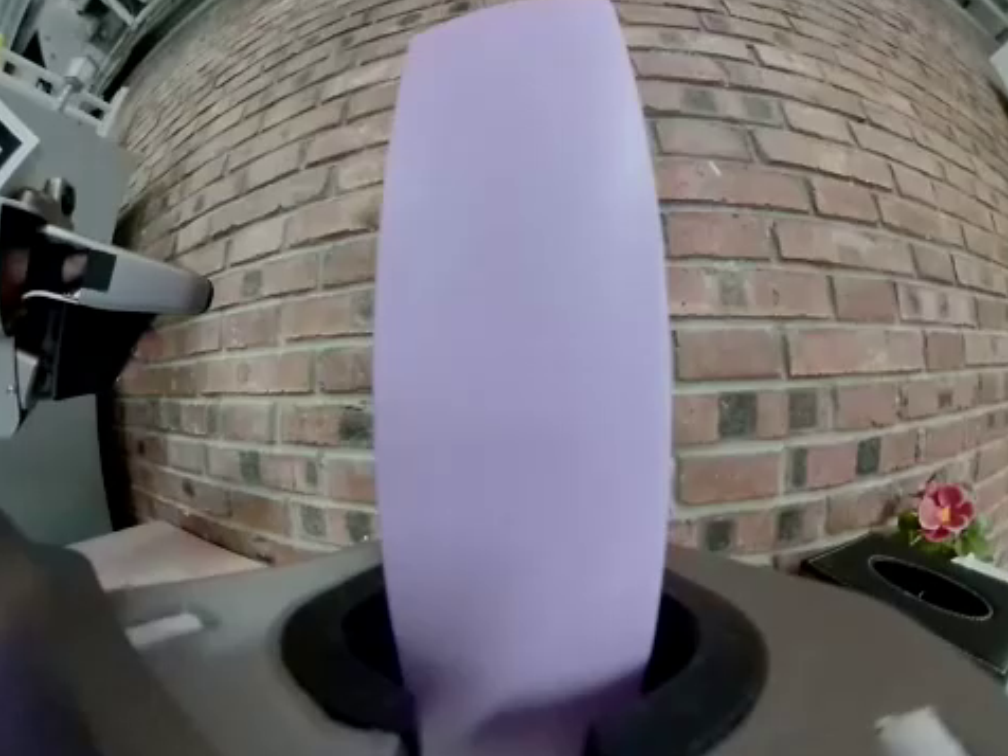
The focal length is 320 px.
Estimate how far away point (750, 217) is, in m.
0.267
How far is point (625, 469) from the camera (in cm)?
5.9
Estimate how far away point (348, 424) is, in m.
0.314
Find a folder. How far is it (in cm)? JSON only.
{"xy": [519, 384], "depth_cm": 6.1}
